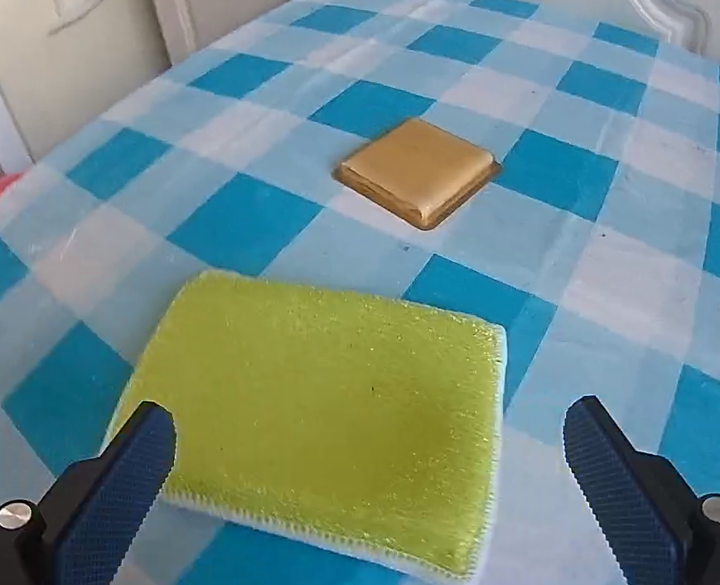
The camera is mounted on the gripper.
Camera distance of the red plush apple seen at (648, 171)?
no red plush apple in this image
Tell me the distance from the camera to the point at (203, 289).
7.5 inches
depth of the flat gold square packet
9.3 inches
How far is the point at (473, 107) from me, looking through this camera?
11.1 inches
